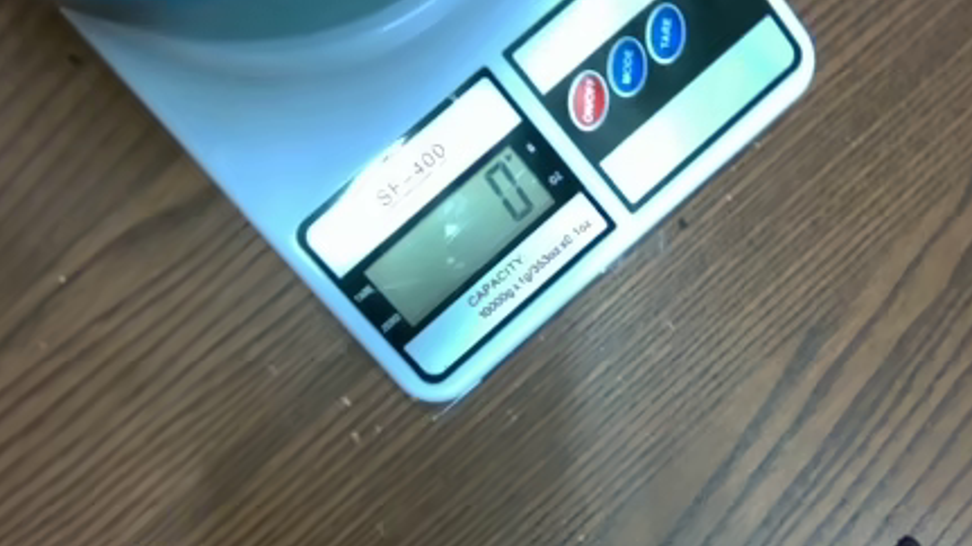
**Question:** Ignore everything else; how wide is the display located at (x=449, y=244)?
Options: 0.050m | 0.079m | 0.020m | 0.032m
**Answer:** 0.020m

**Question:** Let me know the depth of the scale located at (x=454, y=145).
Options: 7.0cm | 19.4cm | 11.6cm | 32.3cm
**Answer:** 19.4cm

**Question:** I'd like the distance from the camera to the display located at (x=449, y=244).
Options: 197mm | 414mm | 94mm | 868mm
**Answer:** 197mm

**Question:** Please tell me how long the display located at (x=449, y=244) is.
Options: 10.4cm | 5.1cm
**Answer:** 5.1cm

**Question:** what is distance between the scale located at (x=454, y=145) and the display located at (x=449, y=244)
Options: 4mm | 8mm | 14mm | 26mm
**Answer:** 26mm

